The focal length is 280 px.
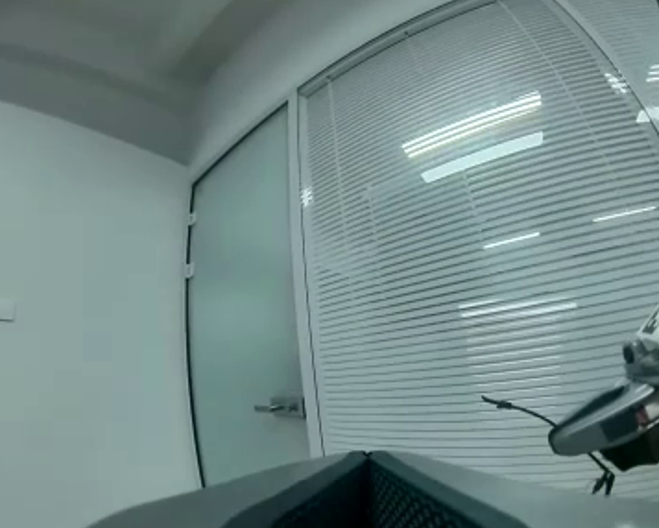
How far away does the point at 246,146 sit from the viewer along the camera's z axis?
140.9 centimetres

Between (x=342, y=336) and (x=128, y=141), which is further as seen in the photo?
(x=128, y=141)

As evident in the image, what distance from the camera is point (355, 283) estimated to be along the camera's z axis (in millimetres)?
836

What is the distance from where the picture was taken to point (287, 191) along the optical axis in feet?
3.671

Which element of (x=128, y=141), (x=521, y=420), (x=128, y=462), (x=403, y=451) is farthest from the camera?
(x=128, y=141)

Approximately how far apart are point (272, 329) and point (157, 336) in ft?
2.543

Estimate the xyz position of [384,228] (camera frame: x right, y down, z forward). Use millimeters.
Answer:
(163, -109, 817)

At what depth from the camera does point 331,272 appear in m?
0.898

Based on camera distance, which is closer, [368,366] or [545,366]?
[545,366]

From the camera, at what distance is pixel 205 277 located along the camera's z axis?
1407mm

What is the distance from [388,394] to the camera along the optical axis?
69.1 cm

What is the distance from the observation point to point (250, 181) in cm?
130.9

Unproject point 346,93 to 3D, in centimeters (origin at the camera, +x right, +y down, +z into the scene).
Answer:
(5.7, -69.5, 106.3)

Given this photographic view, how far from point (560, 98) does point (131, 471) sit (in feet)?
7.138

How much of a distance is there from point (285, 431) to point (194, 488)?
2.883 ft

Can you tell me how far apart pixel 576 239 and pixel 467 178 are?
31.7cm

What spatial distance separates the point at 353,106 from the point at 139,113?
1569 millimetres

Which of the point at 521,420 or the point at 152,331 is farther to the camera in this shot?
the point at 152,331

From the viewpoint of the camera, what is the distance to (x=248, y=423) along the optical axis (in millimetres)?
1018

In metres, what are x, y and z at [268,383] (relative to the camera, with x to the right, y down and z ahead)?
(-0.236, 0.443, 0.978)

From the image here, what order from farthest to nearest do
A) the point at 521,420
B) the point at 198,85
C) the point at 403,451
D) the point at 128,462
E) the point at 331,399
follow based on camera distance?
1. the point at 198,85
2. the point at 128,462
3. the point at 331,399
4. the point at 403,451
5. the point at 521,420

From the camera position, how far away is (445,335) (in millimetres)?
640

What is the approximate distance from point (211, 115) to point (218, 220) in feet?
2.912
